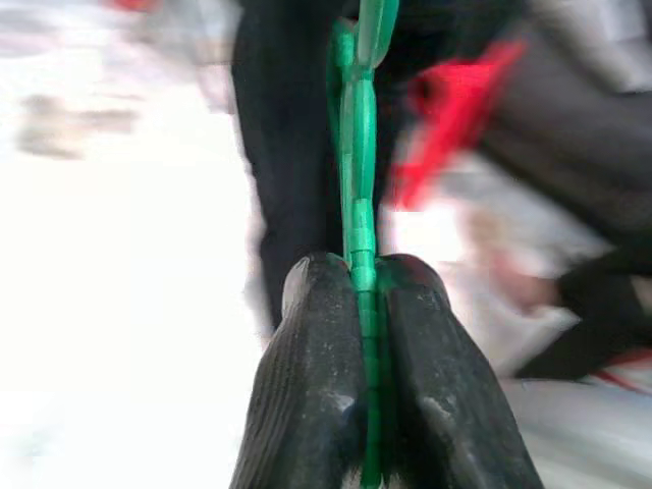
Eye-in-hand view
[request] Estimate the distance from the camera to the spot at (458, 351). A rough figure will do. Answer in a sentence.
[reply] Looking through the camera, the spot at (458, 351) is about 62 mm away.
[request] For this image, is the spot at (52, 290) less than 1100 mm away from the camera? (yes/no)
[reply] yes
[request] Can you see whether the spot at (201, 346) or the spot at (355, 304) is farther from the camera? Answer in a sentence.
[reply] Between the spot at (201, 346) and the spot at (355, 304), the more distant from the lens is the spot at (201, 346).
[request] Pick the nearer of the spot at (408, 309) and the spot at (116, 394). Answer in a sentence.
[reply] Depth-wise, of the spot at (408, 309) and the spot at (116, 394), the nearer is the spot at (408, 309).
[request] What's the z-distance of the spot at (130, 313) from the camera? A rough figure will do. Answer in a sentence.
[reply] The distance between the lens and the spot at (130, 313) is 887 mm.
